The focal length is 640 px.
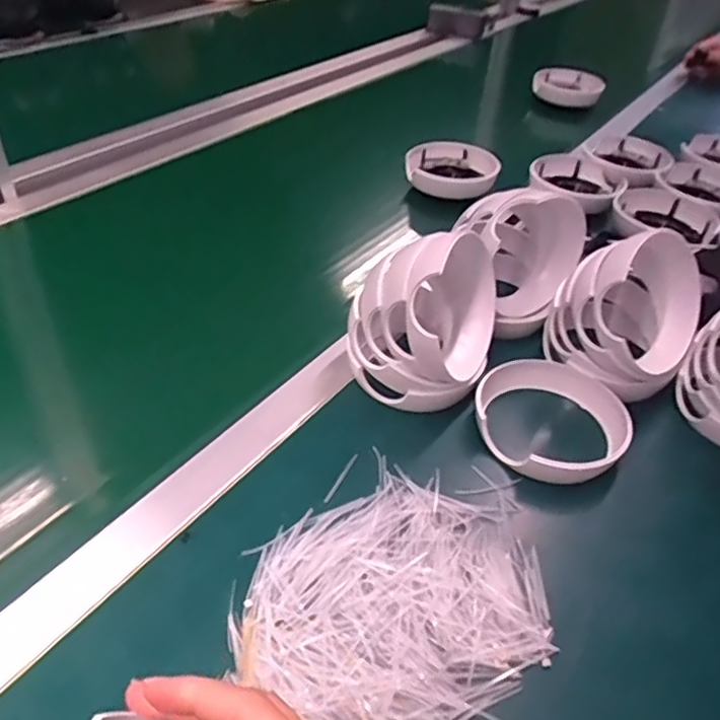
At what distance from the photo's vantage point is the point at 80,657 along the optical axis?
0.35 m

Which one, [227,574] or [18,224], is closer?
[227,574]

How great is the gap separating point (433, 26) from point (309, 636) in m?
1.52

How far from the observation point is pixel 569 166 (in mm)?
869

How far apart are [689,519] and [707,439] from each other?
89 millimetres

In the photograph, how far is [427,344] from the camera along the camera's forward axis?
469mm

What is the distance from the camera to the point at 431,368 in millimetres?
486

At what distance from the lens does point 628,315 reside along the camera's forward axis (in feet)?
2.01

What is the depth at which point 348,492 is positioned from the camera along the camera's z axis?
0.46 metres

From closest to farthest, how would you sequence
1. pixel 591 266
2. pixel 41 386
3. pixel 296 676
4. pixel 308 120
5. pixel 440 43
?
1. pixel 296 676
2. pixel 591 266
3. pixel 41 386
4. pixel 308 120
5. pixel 440 43

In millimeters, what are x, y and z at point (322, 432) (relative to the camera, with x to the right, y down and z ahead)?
(-29, 57, 507)

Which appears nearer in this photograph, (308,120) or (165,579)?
(165,579)

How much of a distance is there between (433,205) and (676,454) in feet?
1.48

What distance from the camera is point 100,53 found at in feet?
4.44

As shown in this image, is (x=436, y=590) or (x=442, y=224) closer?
(x=436, y=590)

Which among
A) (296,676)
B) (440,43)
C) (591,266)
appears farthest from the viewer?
(440,43)

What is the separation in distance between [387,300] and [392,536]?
170 mm

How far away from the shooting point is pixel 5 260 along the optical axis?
2.745 ft

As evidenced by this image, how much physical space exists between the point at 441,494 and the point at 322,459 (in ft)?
0.30

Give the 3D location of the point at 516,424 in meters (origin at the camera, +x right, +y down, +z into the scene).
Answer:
(0.140, 0.057, 0.575)

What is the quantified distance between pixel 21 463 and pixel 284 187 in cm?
70.1

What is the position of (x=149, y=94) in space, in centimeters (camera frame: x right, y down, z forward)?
(-50.5, -63.6, 154.6)

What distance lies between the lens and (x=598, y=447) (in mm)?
548
